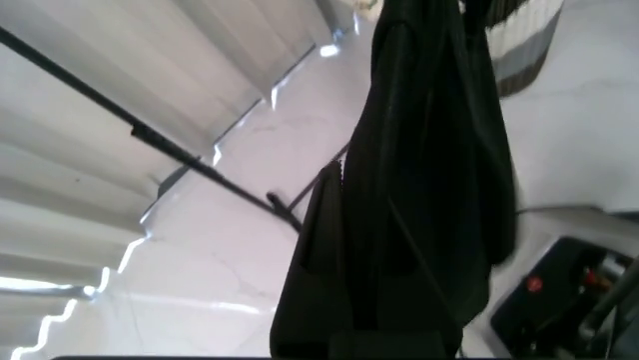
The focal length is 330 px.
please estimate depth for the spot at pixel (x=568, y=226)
0.72 m
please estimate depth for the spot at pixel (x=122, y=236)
1.56 m
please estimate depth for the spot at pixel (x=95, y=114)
1.27 m
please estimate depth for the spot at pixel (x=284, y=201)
1.37 m
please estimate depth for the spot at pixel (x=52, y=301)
1.50 m
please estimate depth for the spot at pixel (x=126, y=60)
1.20 m
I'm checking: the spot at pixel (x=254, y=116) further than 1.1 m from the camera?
yes
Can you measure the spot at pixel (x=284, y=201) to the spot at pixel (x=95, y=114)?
0.82 m
